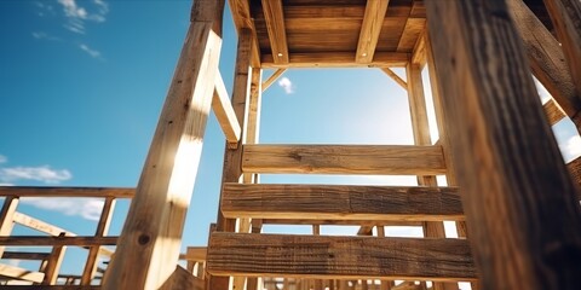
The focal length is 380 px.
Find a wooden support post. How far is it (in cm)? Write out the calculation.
Location: (98, 233)
Endpoints: (85, 284), (111, 197)
Span in pixels = sqrt((111 - 85)^2 + (284 - 197)^2) = 91 px
Actual span: about 90.6 cm
Depth = focal length * actual span / span in pixels = 380 * 90.6 / 91 = 378.3 cm
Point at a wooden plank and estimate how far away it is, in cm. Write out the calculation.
Location: (339, 256)
Endpoints: (208, 254), (470, 261)
Span in pixels = sqrt((470 - 208)^2 + (261 - 254)^2) = 262 px
Actual span: about 125.9 cm
Depth = focal length * actual span / span in pixels = 380 * 125.9 / 262 = 182.6 cm
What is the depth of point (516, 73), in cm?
92.6
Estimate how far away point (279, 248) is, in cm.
183.4
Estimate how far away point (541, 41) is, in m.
1.80
